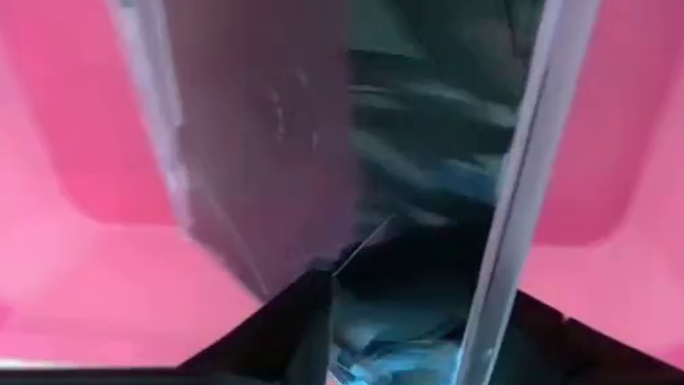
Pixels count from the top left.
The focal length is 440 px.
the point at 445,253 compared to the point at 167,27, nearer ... the point at 445,253
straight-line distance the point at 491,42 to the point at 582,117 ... 7 centimeters
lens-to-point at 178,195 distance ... 17 centimeters
